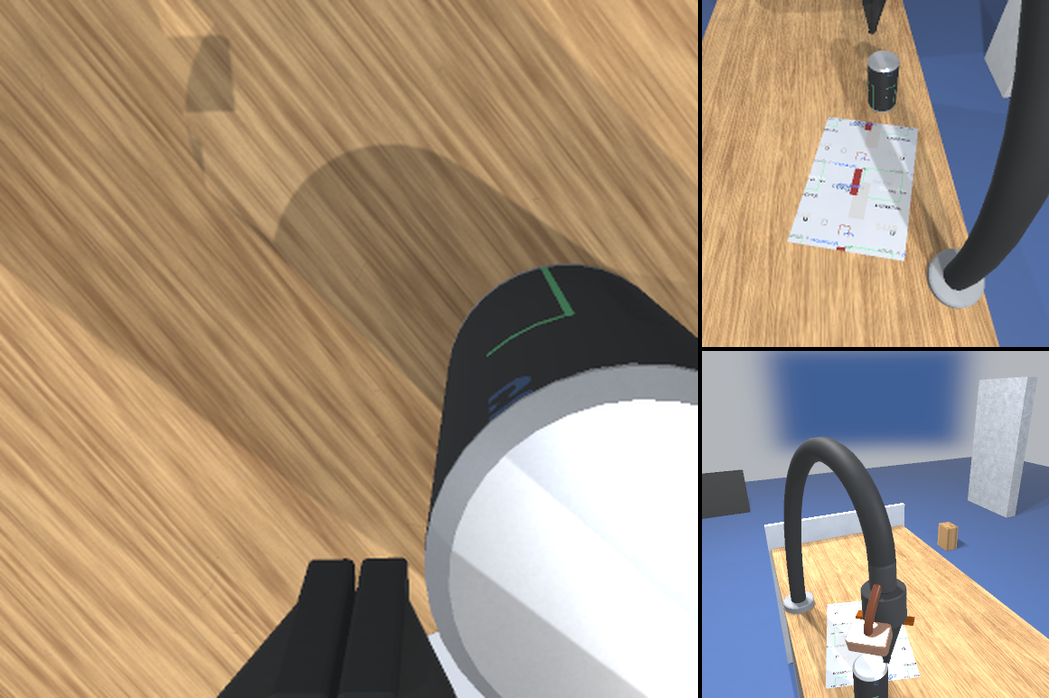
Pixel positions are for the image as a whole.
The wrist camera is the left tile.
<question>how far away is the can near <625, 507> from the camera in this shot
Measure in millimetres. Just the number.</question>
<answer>121</answer>
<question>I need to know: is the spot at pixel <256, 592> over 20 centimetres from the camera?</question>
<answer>yes</answer>
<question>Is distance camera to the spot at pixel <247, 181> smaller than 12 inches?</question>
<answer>yes</answer>
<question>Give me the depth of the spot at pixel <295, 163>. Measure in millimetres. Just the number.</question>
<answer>238</answer>
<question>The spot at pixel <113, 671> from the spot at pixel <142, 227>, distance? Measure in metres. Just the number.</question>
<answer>0.149</answer>
